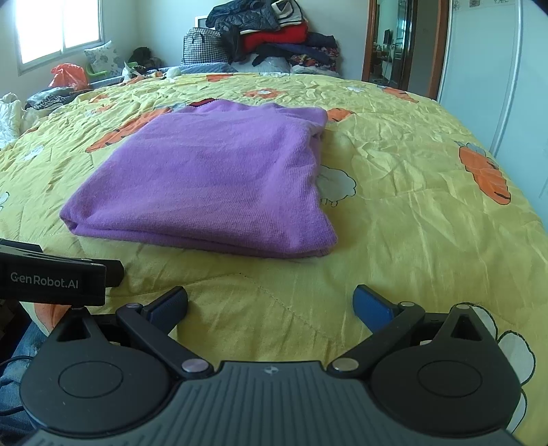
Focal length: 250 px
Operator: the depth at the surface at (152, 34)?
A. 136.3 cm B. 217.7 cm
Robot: B
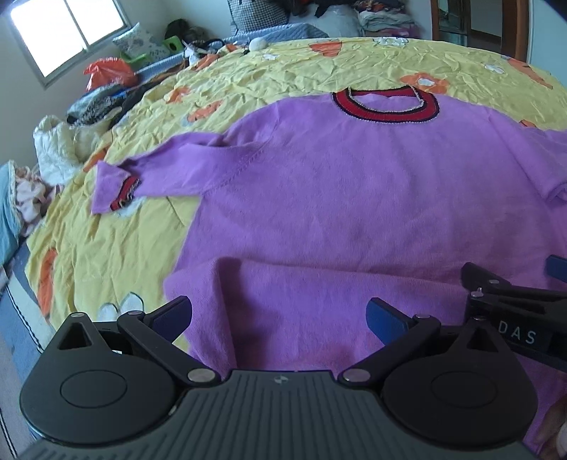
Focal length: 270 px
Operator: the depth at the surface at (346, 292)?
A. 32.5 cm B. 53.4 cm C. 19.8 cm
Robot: C
